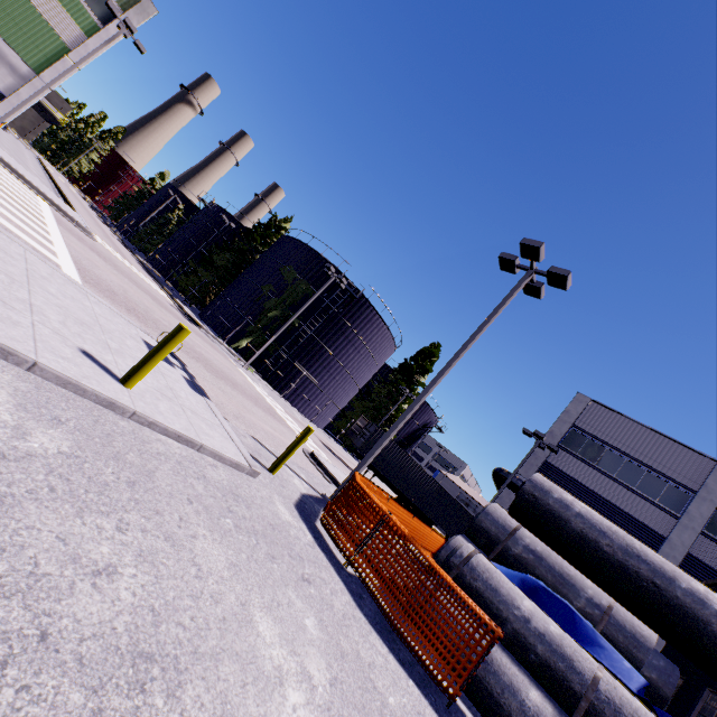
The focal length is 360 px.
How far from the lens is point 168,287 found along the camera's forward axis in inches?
1470

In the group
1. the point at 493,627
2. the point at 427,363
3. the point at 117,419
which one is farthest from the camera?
the point at 427,363

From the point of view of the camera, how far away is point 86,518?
2807mm

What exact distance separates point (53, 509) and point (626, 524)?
27268 millimetres

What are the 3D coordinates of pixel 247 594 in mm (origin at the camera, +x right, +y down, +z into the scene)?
(-1121, 2372, 3605)

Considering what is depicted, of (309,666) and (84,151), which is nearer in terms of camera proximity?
(309,666)

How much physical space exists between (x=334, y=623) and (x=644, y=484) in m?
25.3

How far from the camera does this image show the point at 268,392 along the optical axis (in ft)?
84.3

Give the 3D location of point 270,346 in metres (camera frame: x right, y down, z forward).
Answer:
(-7.92, -1.06, 32.28)

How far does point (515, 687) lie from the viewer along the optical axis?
5.72 meters

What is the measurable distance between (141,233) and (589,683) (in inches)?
2727

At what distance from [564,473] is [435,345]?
25218mm

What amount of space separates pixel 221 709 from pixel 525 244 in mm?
12294

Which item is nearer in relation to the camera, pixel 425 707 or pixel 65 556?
pixel 65 556

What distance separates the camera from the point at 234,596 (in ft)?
11.2

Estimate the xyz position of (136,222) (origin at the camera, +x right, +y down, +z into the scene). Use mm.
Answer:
(-38110, -23327, 61438)

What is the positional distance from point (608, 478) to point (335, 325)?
23700 mm

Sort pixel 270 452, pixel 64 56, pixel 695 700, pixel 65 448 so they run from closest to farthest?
pixel 65 448 → pixel 270 452 → pixel 695 700 → pixel 64 56

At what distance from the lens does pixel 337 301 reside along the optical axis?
33.7 m

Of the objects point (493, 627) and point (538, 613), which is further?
point (538, 613)

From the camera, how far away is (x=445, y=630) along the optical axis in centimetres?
545

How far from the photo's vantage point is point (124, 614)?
237cm

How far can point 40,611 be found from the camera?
78.4 inches
